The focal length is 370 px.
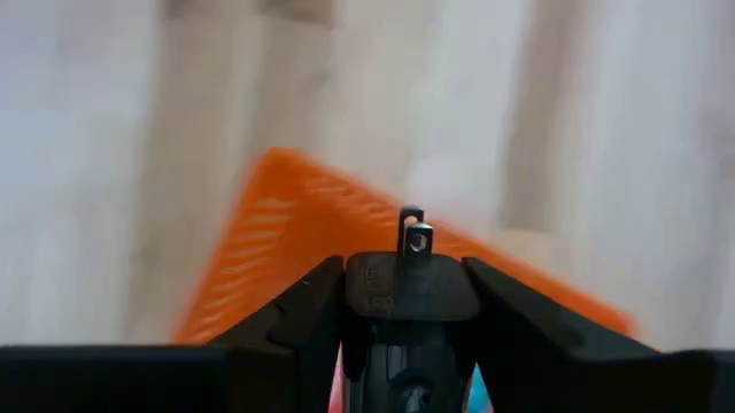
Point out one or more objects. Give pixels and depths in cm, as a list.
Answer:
- small black clip (410,293): 8.0 cm
- orange bin (276,247): 18.1 cm

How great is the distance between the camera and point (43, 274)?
0.572 feet

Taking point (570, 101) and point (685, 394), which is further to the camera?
point (570, 101)

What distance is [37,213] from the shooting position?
173 mm

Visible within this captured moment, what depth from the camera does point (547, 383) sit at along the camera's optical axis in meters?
0.061

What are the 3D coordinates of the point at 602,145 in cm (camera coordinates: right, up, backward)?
(12.3, 3.3, -19.4)

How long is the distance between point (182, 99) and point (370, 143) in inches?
3.62

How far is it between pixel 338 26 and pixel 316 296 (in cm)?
14.7

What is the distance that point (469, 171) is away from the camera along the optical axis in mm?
189

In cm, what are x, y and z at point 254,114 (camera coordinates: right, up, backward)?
(-5.5, 4.6, -17.9)

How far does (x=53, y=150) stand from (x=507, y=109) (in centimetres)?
21.9

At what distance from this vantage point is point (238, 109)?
178 mm

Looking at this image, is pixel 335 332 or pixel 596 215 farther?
pixel 596 215

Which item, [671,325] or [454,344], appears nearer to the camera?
[454,344]

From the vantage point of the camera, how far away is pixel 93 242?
0.175 m

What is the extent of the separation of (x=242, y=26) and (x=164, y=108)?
0.054 m

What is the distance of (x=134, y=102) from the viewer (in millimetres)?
174

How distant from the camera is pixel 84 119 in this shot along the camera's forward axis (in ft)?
0.566
